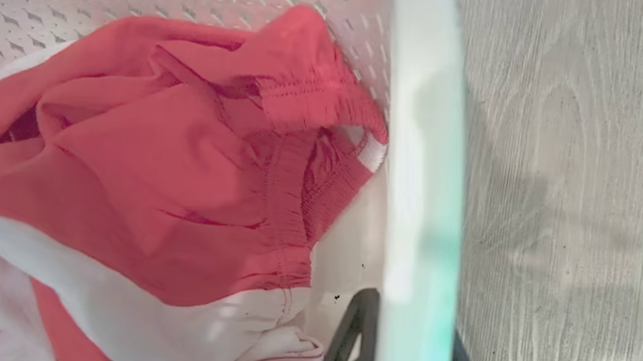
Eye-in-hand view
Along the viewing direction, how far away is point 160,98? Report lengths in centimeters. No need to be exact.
18 cm
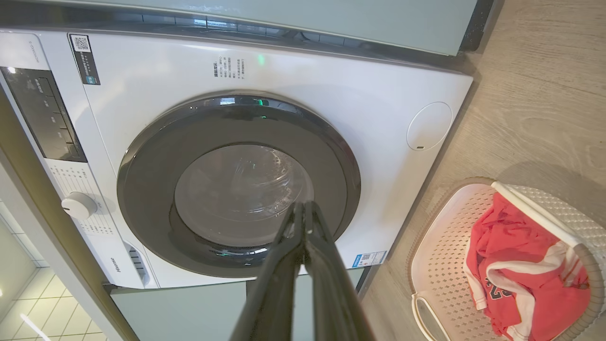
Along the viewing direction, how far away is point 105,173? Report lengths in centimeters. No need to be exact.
43 cm
